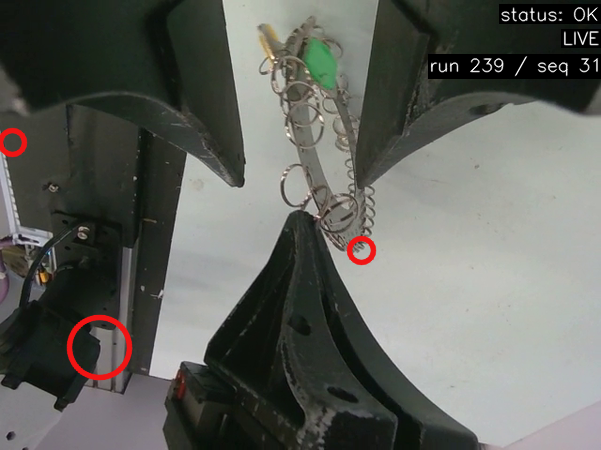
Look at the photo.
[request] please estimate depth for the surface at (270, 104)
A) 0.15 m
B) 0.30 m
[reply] B
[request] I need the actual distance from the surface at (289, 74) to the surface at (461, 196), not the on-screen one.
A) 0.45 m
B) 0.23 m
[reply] B
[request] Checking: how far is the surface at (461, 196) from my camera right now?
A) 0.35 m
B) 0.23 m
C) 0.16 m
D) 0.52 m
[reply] A
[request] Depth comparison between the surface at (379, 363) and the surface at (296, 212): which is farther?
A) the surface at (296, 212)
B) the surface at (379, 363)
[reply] A
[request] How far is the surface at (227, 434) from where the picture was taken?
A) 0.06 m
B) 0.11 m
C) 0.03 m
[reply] B
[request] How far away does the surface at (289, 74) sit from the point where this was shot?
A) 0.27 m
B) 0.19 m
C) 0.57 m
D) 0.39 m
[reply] B
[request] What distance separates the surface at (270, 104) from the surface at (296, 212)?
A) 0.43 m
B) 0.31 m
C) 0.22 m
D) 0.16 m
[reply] D
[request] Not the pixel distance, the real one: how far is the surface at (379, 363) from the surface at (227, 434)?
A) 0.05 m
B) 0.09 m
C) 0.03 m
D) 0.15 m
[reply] A
